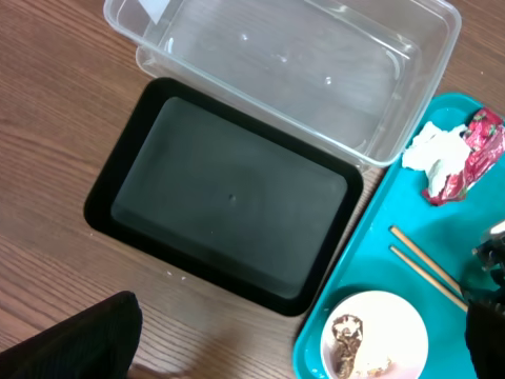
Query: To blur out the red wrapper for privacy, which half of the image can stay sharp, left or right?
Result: left
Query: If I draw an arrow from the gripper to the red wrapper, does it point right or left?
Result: right
